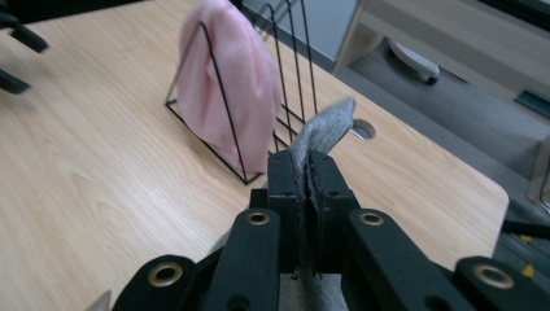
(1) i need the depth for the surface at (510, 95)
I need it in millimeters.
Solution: 1159 millimeters
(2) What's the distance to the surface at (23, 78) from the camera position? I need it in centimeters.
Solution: 42.2 centimeters
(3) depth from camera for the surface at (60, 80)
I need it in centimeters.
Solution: 43.2 centimeters
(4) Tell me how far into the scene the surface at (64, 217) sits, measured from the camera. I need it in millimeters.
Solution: 308 millimeters
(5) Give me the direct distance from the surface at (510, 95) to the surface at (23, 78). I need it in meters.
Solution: 1.554 meters
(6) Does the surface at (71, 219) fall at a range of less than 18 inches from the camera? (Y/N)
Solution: Y
